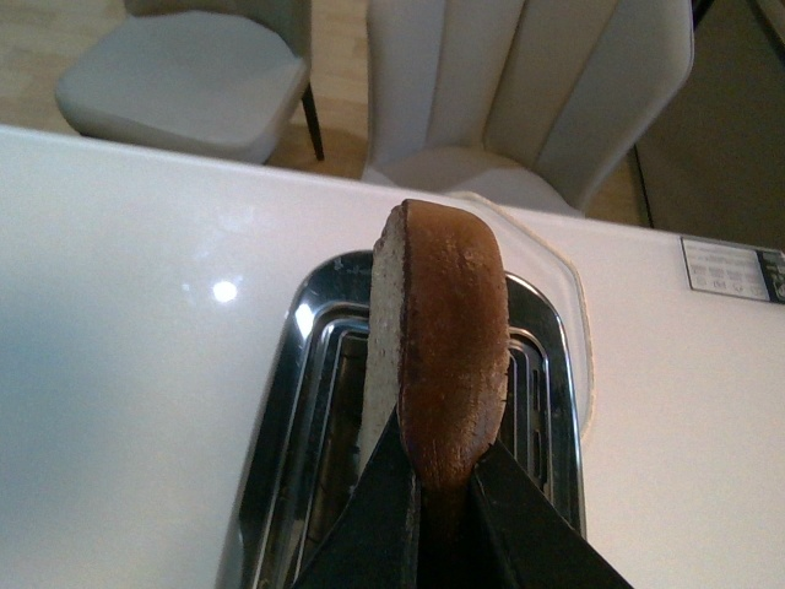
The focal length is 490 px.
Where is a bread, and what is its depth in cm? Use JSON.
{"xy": [437, 344], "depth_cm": 8.1}
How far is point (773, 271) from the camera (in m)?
0.551
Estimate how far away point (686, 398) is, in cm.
46.8
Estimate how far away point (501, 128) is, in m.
0.965
